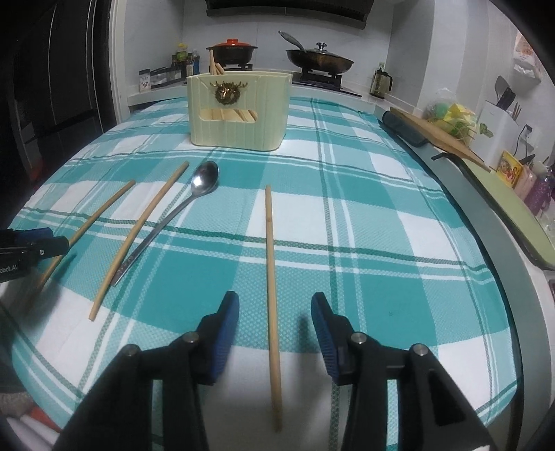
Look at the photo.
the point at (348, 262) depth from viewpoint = 7.1 in
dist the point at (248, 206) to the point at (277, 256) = 2.8 in
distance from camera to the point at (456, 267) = 7.2 in
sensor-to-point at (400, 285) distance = 6.5 in
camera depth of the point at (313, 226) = 8.2 in
